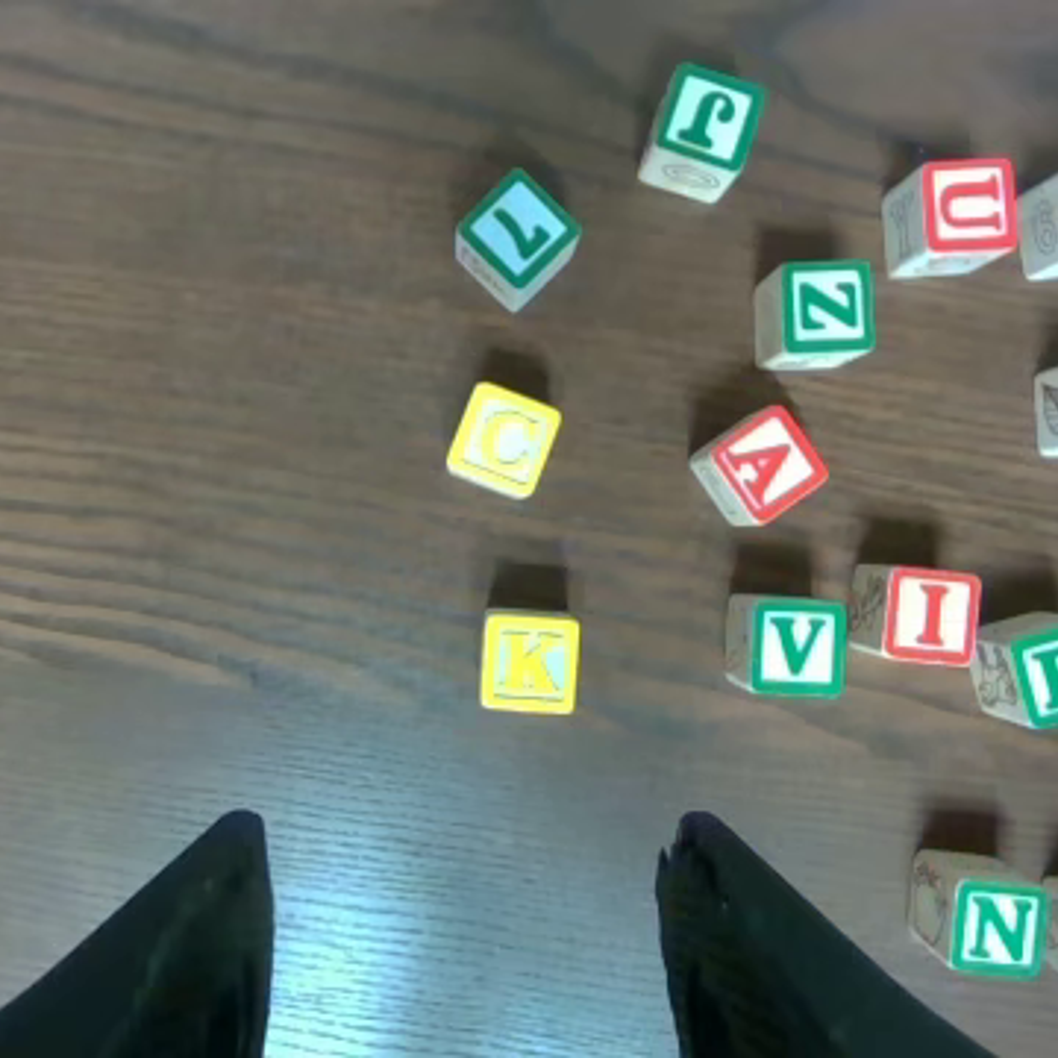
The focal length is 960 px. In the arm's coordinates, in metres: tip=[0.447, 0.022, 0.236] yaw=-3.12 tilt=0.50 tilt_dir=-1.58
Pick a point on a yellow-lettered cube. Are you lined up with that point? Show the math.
Yellow-lettered cube: at (506, 427)
Spot straight below the gripper: (444, 657)
Gap right in the picture ≈ 0.020 m
Gap up in the picture ≈ 0.077 m
Picture right, in the arm's axes = (cos(yaw), sin(yaw)) = (cos(-3.12), sin(-3.12)) = (-1.000, -0.022)
Picture up, in the arm's axes = (-sin(yaw), cos(yaw)) = (0.022, -1.000)
Move = gap right · picture right + gap up · picture up = 0.020 · (-1.000, -0.022) + 0.077 · (0.022, -1.000) = (-0.018, -0.077) m
Goal = tip + move = (0.447, 0.022) + (-0.018, -0.077) = (0.429, -0.055) m
Length of the move = √((-0.018)² + (-0.077)²) = 0.079 m
Lined up (within 0.02 m)? 0.079 ≥ 0.02, so no
